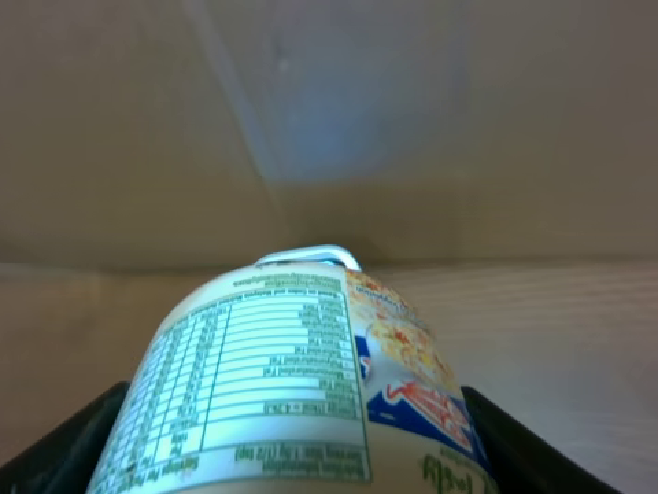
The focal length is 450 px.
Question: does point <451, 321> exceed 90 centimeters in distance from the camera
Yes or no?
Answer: no

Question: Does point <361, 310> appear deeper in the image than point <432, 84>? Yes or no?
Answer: no

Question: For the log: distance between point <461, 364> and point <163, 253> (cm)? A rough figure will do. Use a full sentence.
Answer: The actual distance between point <461, 364> and point <163, 253> is close to 32 centimeters.

